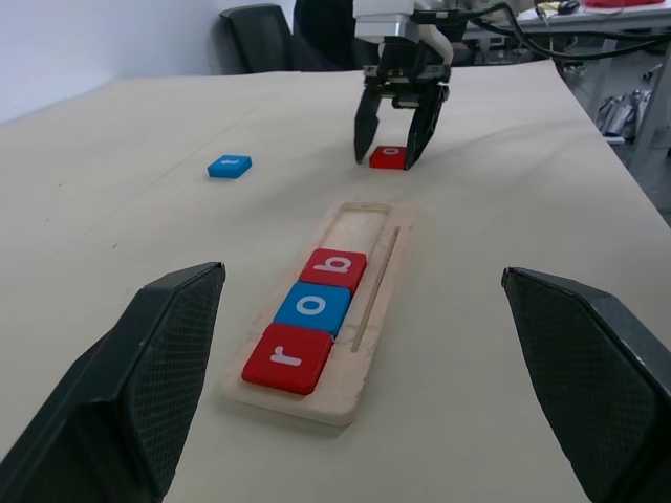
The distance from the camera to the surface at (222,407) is 17.6 centimetres.
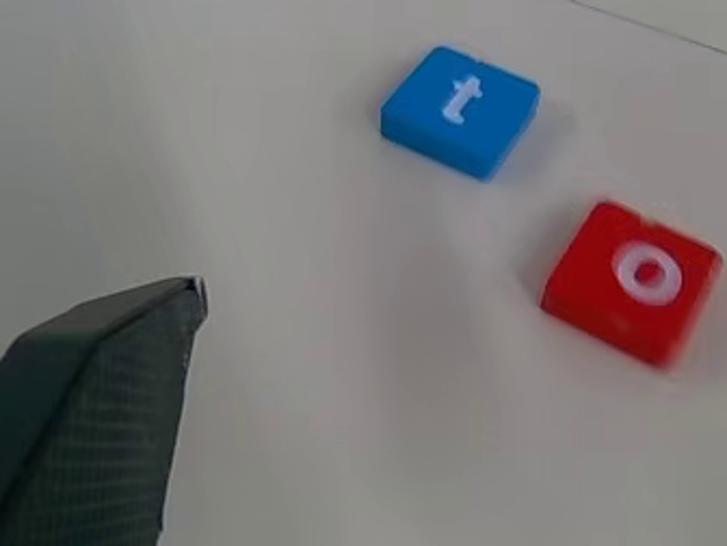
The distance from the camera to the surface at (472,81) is 23.0 centimetres.
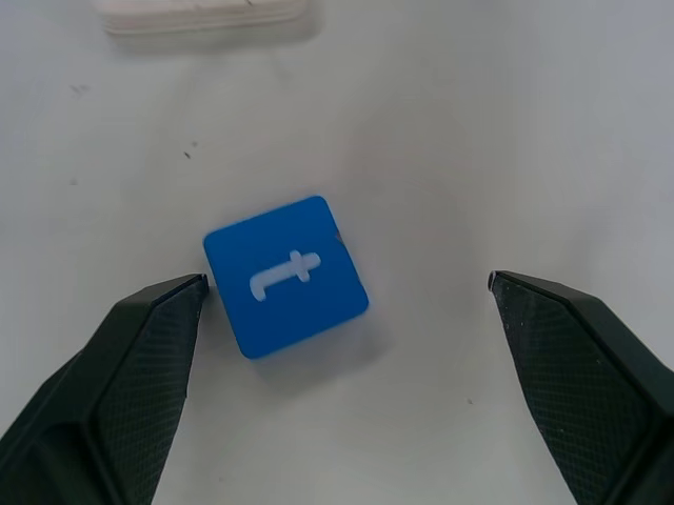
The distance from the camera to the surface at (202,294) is 10.7 centimetres.
